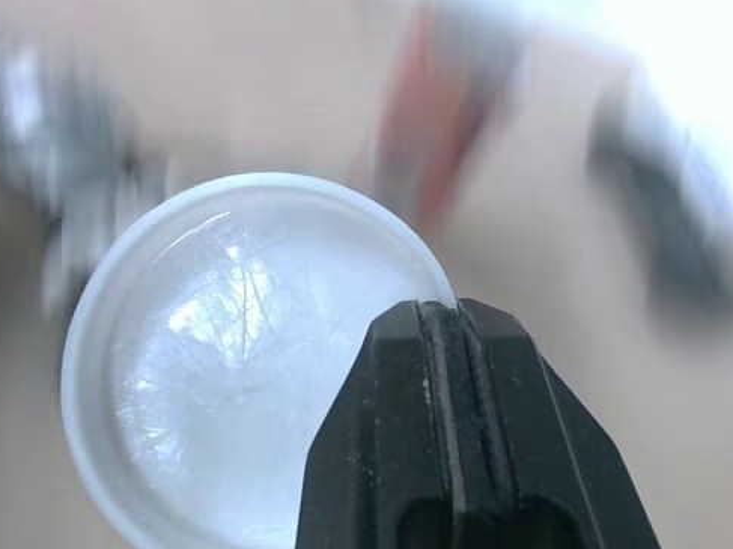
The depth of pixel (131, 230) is 104 mm.
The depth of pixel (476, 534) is 57 mm.
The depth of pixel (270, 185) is 106 mm.
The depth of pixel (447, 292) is 99 mm.
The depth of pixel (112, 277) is 103 mm.
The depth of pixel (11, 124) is 302 mm.
